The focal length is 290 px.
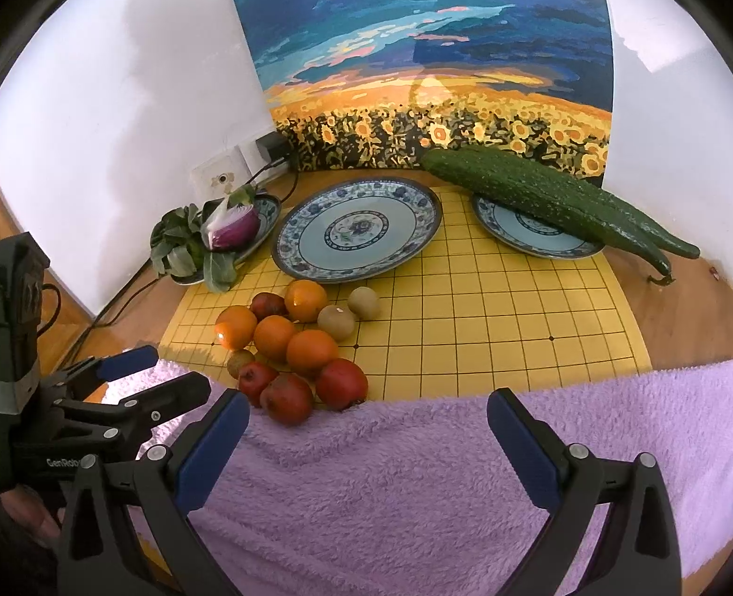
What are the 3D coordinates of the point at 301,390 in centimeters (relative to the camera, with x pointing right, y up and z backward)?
(-4.0, -5.6, -16.6)

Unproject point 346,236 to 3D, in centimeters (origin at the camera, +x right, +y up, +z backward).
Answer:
(-2.1, 6.3, -29.2)

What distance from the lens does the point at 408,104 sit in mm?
310

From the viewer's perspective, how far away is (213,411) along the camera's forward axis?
82 millimetres

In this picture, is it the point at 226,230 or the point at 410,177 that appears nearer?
the point at 226,230

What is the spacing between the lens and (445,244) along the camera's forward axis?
0.850 feet

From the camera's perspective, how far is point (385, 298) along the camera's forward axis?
23.3 centimetres

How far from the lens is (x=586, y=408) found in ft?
0.420

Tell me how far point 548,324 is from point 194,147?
1.761 ft

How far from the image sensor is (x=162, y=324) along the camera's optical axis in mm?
291

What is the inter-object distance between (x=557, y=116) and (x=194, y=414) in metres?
0.471

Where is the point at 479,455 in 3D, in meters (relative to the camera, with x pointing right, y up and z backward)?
(0.063, -0.086, -0.133)

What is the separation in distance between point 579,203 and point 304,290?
24.8cm

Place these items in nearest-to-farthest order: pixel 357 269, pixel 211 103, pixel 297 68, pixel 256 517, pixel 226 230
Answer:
pixel 256 517, pixel 357 269, pixel 226 230, pixel 297 68, pixel 211 103

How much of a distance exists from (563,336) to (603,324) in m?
0.043

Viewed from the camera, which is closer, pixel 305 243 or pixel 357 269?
pixel 357 269

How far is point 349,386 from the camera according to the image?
16.2cm

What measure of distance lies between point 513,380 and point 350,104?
1.280ft

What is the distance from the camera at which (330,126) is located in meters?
0.381

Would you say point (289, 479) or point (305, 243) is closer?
point (289, 479)

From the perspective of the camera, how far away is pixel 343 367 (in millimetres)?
169

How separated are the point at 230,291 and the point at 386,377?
0.656 feet

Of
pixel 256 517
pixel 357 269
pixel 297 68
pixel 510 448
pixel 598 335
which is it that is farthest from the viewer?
pixel 297 68
